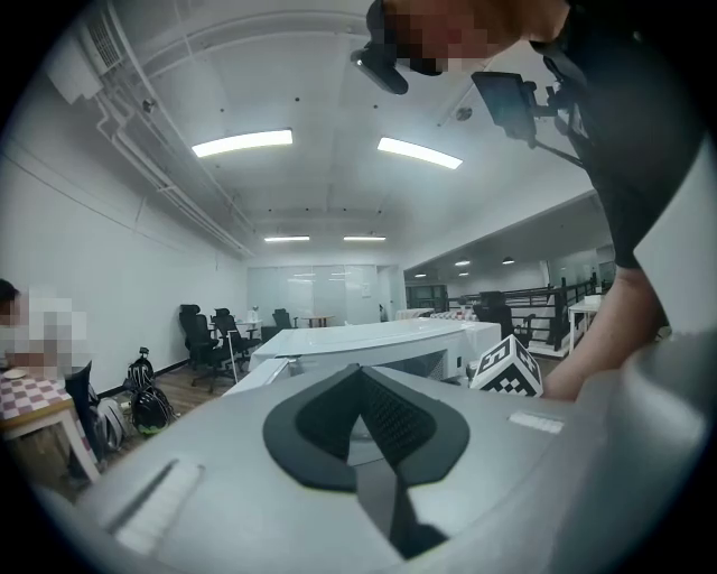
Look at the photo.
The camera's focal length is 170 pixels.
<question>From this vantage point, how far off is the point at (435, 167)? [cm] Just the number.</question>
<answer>307</answer>
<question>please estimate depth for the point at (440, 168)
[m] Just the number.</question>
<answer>3.07</answer>
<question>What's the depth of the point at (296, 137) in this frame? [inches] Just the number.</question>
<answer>87</answer>
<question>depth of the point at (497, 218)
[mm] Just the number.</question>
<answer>2567</answer>
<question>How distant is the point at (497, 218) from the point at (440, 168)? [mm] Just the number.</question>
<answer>1621</answer>
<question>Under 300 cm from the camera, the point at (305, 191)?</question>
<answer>no</answer>
